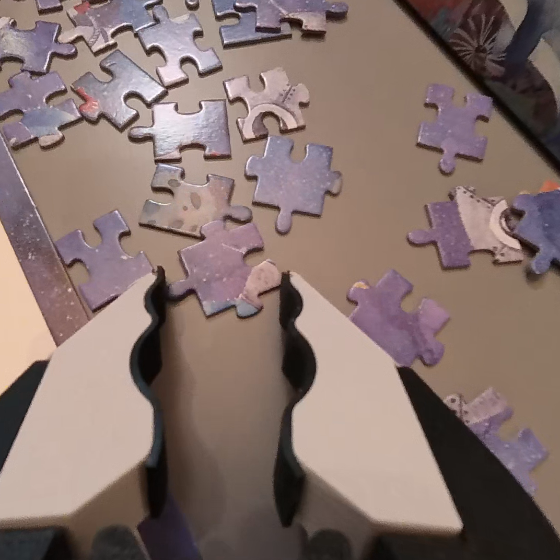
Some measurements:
sensor-to-point <504, 439> distance (millimetres) = 150
point <502, 48> rearward offset from point <174, 494> (millimetres) = 64
point <550, 103> observed depth (millimetres) = 185
point <48, 6> distance from viewpoint (millimetres) = 185
depth reading for point <92, 0> (millimetres) = 190
point <81, 227> observed depth (millimetres) = 154
spatial distance point <504, 439> to point <550, 103> (millimetres) = 129
